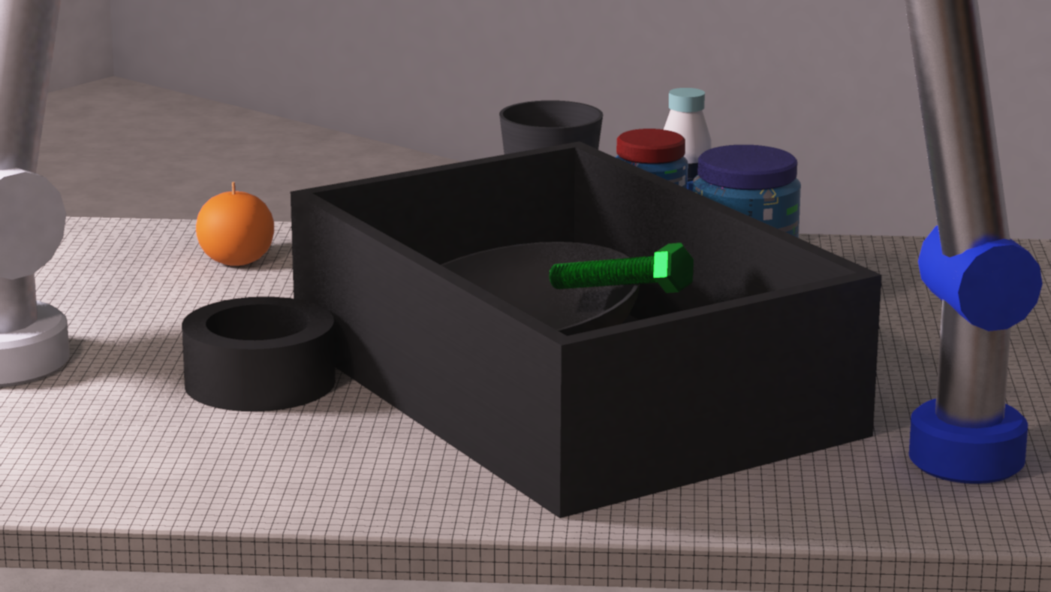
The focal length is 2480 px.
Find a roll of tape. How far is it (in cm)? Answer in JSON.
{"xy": [258, 354], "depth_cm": 175.9}
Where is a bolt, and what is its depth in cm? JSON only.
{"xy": [629, 271], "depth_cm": 180.7}
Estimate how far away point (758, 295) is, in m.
1.654
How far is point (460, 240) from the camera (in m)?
1.950
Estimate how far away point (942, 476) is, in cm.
166.0
